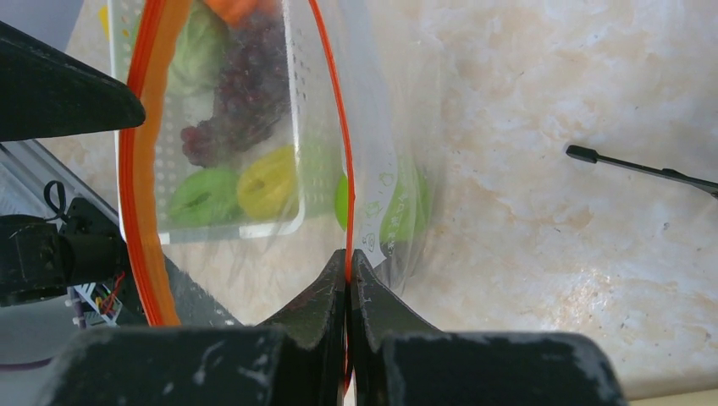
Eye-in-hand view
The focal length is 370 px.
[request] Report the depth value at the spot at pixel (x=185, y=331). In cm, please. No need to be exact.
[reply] 3
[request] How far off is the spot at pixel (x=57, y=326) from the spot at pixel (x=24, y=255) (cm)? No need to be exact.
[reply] 22
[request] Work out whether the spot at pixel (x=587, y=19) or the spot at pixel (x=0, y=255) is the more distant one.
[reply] spot at pixel (x=0, y=255)
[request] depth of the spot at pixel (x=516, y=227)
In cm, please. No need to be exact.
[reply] 31
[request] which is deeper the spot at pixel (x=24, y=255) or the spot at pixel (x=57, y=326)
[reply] spot at pixel (x=57, y=326)
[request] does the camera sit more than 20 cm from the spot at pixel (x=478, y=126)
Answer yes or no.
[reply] Yes.
